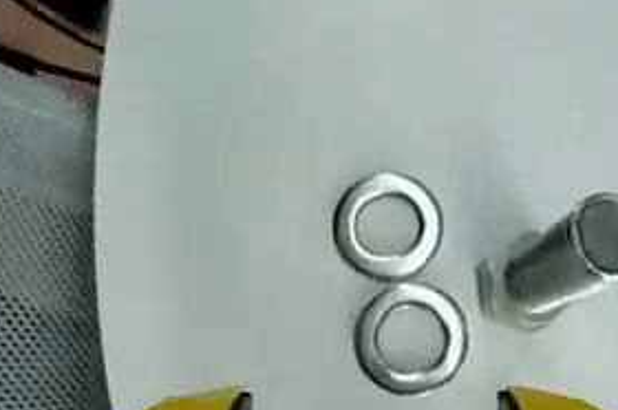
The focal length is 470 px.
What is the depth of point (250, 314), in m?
0.151
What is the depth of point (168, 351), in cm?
14.8
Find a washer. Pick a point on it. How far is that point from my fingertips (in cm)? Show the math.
Where the fingertips would meet: pixel (392, 376), depth ≈ 12.8 cm
Washer: pixel (387, 186), depth ≈ 16.2 cm
Ahead = object depth - fingertip depth = 16.2 - 12.8 = 3.4 cm
Right of the fingertips ≈ 0.0 cm
Down from the fingertips ≈ -5.5 cm
Total distance = √(ahead² + right² + down²) = √(3.4² + 0.0² + (-5.5)²) = 6.5 cm
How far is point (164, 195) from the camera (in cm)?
17.0
